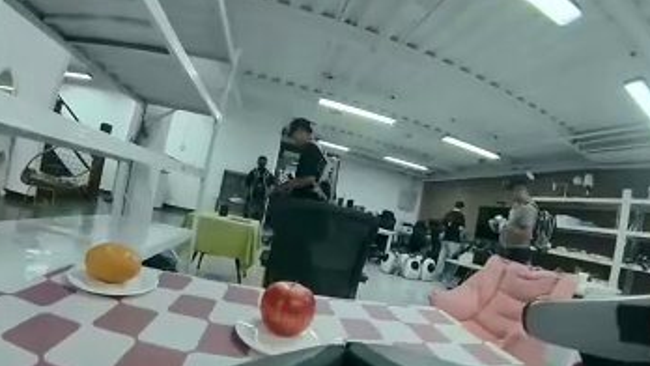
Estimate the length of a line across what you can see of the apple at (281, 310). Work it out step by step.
Real size ≈ 7.9 cm
Opposite edges: (260, 310), (316, 310)
Apparent size = 316 - 260 = 56 px
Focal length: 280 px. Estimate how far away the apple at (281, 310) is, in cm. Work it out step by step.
Depth = focal length * real size / apparent size = 280 * 7.9 / 56 = 39.5 cm
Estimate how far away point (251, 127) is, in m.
4.83
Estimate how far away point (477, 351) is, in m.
0.44
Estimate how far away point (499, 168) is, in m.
5.10
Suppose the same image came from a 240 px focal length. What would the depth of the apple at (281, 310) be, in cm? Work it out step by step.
Depth = focal length * real size / apparent size = 240 * 7.9 / 56 = 33.9 cm
